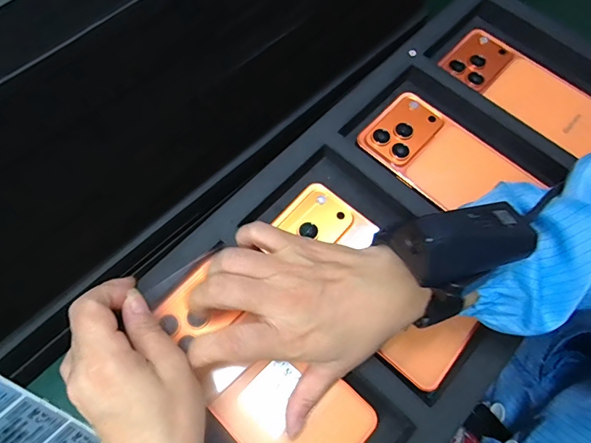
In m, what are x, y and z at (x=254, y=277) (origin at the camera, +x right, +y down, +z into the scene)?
(-0.025, 0.034, 0.246)

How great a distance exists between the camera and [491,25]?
0.418 m

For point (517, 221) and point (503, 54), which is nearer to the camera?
point (517, 221)

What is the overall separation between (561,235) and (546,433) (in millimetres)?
144

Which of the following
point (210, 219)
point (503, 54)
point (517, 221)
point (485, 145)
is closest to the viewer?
point (517, 221)

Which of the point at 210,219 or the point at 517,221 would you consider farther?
the point at 210,219

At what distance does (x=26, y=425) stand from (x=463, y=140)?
36.4 cm

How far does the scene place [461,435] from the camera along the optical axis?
1.430 feet

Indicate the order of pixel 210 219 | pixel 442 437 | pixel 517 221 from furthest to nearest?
pixel 210 219 > pixel 442 437 > pixel 517 221

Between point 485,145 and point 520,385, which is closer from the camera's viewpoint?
point 485,145

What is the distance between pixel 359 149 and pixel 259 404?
0.693ft

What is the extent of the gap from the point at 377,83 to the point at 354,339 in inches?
9.23

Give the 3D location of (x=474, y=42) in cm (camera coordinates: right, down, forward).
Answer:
(17.0, -17.1, 39.6)

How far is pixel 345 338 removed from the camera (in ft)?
0.796

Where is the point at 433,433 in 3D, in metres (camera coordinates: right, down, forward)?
(0.087, 0.134, 0.260)

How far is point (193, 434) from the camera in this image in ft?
0.723

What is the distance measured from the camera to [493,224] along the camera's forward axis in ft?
0.707

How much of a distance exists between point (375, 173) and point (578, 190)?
13.7 centimetres

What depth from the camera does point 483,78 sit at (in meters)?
0.377

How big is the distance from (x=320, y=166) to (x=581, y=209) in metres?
0.188

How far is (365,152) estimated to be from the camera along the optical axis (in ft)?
1.146

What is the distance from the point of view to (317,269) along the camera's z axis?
0.253 meters

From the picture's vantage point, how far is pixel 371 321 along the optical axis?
24.4cm
